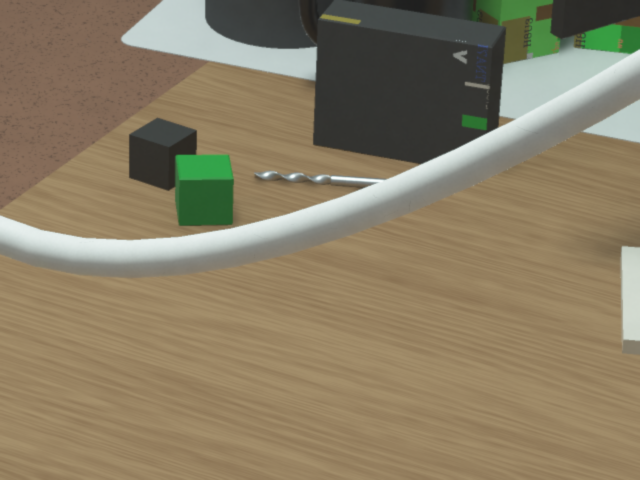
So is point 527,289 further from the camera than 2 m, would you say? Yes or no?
no
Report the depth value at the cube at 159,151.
1.31 m
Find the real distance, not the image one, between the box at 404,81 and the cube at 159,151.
0.13 m
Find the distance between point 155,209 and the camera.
1.30 m
